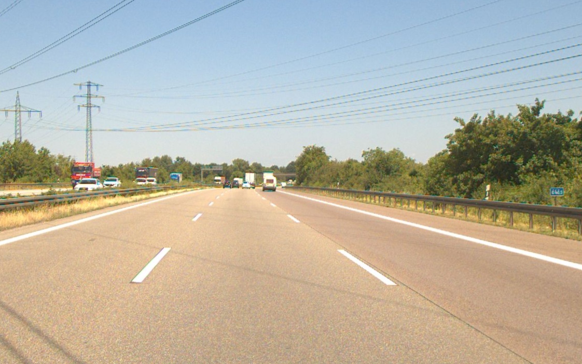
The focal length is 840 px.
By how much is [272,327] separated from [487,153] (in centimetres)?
4037

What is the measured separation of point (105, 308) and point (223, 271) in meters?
4.57

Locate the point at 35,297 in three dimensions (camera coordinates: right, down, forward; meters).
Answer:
(-3.31, 1.43, 10.73)

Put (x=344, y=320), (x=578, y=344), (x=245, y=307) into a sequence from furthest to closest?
(x=245, y=307) > (x=344, y=320) > (x=578, y=344)

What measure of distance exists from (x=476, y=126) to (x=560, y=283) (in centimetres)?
3702

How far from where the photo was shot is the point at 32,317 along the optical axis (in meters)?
9.29

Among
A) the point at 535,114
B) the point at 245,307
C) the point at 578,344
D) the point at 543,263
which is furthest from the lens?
the point at 535,114

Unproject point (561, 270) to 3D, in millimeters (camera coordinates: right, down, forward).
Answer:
(4744, 1472, 14973)

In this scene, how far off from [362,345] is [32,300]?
15.4 feet

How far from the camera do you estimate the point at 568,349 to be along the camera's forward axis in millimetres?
7869

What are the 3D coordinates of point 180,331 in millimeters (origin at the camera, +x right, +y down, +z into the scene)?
(-1113, 1436, 8433)

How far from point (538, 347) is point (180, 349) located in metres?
3.33

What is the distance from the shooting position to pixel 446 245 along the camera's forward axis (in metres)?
20.1

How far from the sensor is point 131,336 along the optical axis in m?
8.20

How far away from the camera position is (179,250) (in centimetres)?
1782

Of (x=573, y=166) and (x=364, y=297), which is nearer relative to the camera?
(x=364, y=297)

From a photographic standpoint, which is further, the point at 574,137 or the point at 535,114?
the point at 535,114

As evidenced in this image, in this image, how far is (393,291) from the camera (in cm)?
1186

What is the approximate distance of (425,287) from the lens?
1215 cm

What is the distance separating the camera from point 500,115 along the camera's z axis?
47.7 metres

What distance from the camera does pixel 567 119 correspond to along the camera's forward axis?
152ft

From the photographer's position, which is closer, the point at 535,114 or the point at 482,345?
the point at 482,345

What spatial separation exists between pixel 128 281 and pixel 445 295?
4595 mm
